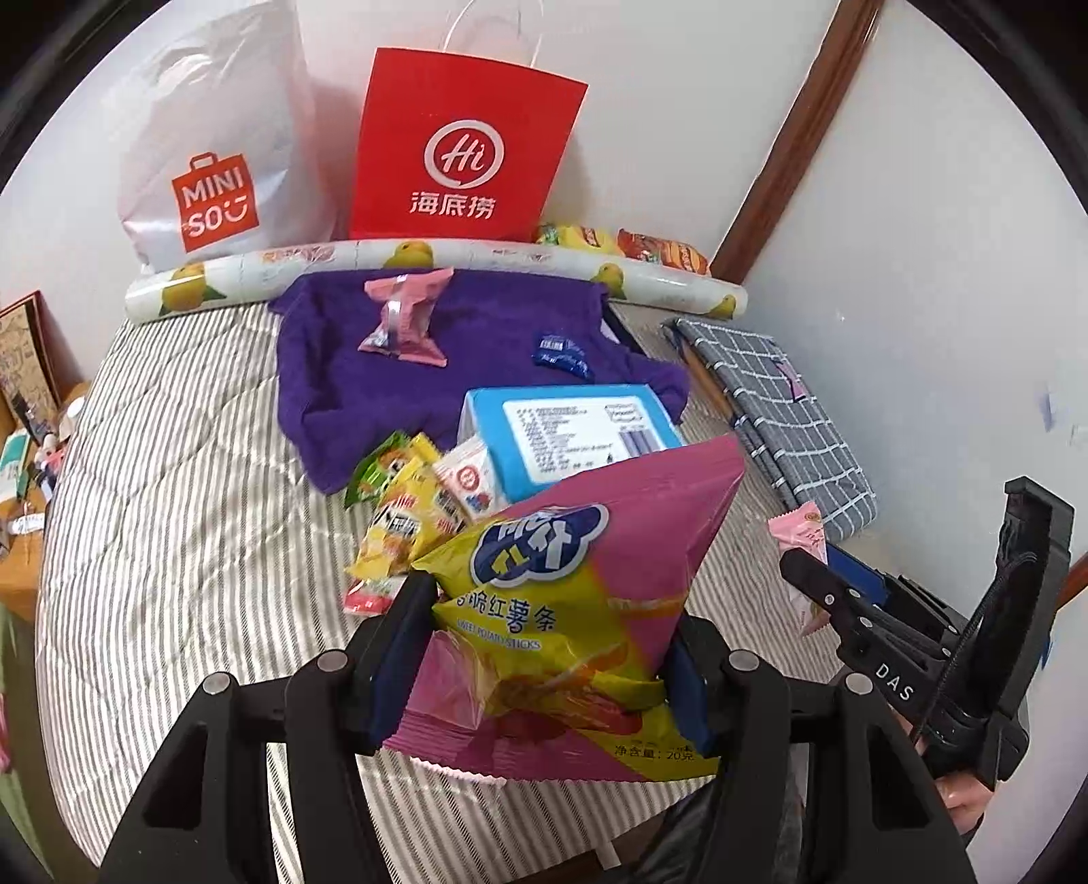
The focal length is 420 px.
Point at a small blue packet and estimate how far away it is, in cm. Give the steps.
Position in the image: (561, 353)
Edge pixels: (536, 346), (588, 362)
Size in pixels = sqrt((588 - 536)^2 + (362 - 346)^2) = 54 px
Actual size ≈ 5.2 cm
Depth = focal length * actual size / size in pixels = 420 * 5.2 / 54 = 40.4 cm
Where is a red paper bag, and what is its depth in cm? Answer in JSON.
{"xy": [462, 149], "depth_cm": 33.7}
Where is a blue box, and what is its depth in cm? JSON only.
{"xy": [564, 428], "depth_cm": 27.6}
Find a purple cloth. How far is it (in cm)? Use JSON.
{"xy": [476, 353], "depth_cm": 38.1}
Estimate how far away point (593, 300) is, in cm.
45.1
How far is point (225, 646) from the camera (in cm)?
18.0
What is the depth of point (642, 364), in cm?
39.6
